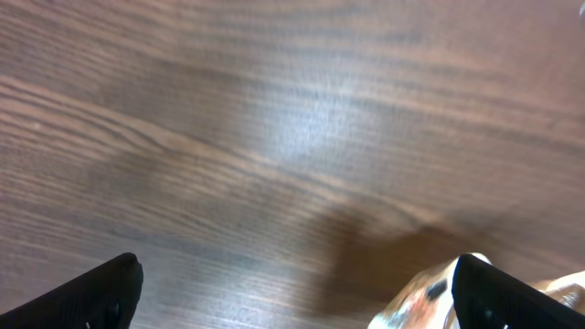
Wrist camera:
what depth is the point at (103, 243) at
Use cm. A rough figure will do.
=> 20 cm
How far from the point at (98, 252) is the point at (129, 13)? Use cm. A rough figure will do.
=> 16 cm
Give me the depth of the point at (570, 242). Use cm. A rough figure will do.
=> 26 cm
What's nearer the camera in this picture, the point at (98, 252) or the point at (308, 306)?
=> The point at (98, 252)
